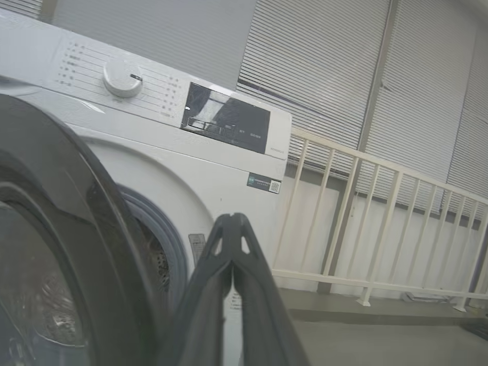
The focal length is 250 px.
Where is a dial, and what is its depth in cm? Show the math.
Pixel: (122, 79)
Endpoints: (103, 77), (142, 77)
Apparent size = 142 - 103 = 39 px
Physical size ~ 5.2 cm
Depth = focal length * physical size / apparent size = 250 * 5.2 / 39 = 33.3 cm
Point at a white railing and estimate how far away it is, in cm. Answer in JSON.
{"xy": [398, 201], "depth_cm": 150.8}
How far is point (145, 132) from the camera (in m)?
0.374
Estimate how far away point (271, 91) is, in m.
1.307
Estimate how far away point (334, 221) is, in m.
1.446
